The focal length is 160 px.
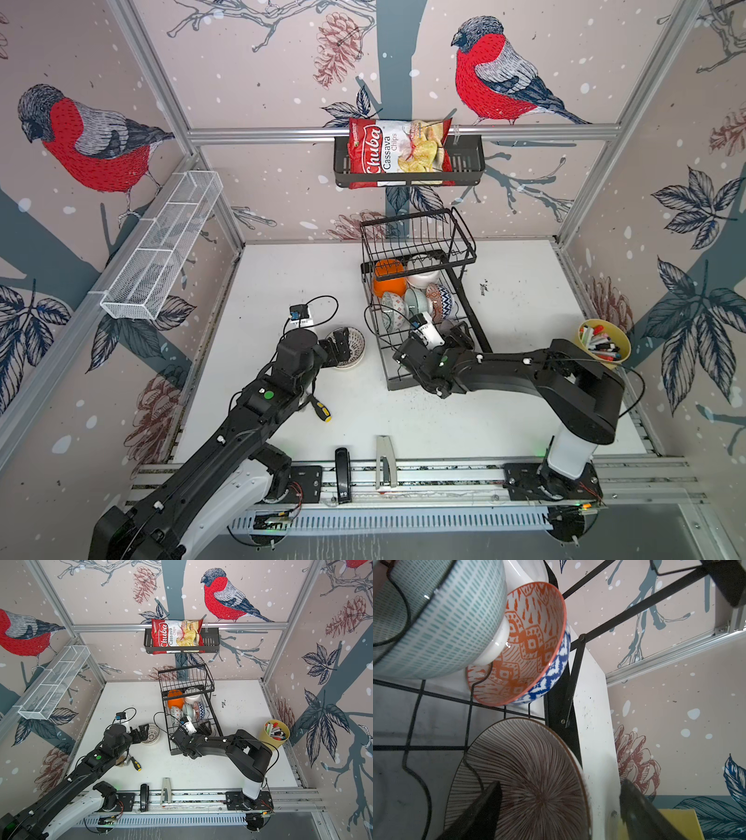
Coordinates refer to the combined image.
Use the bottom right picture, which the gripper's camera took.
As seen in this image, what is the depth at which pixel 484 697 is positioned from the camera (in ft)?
0.471

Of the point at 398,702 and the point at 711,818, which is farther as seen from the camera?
the point at 711,818

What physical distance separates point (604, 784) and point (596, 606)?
1.530ft

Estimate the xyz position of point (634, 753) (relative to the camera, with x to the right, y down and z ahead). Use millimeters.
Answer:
(255, 170, 532)

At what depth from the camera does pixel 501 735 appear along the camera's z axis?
0.126 metres

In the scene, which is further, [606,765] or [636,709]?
[636,709]

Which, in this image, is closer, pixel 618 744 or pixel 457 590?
pixel 457 590

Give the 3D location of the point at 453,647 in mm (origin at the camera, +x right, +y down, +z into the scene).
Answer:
(-54, -25, 81)

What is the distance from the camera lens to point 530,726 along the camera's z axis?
11.2 centimetres

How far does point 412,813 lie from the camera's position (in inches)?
4.39

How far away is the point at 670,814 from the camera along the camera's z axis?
0.942ft

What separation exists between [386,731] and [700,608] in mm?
703

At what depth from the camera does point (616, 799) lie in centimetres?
40.3

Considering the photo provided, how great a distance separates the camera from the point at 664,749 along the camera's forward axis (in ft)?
1.585

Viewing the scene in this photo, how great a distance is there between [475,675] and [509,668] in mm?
39

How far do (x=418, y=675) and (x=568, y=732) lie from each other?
0.491ft

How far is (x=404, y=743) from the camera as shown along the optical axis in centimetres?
11.7
